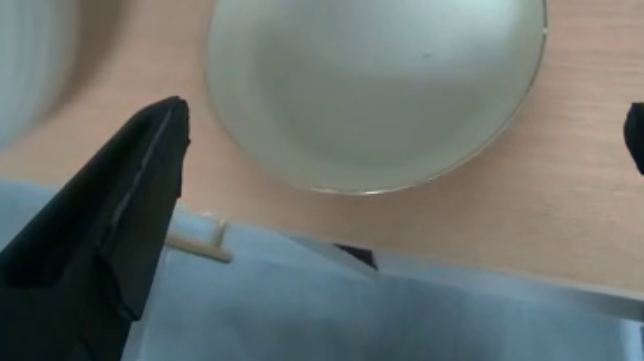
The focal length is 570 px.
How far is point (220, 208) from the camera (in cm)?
23.2
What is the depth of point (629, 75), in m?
0.221
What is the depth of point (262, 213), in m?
0.228
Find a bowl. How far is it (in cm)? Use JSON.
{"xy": [377, 28], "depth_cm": 24.9}
